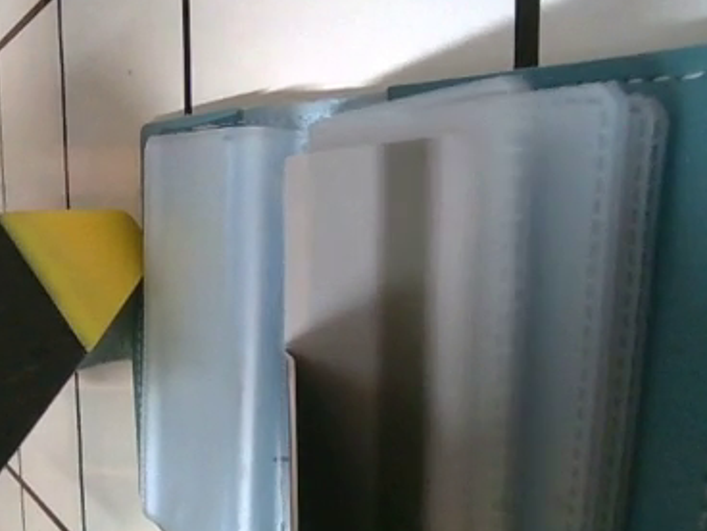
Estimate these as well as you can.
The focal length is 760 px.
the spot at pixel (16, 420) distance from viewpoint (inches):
6.2
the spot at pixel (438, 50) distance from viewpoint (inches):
4.4
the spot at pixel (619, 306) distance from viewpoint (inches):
3.1
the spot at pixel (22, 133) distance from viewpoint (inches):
12.1
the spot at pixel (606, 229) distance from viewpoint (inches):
3.0
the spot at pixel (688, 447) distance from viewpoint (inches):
3.1
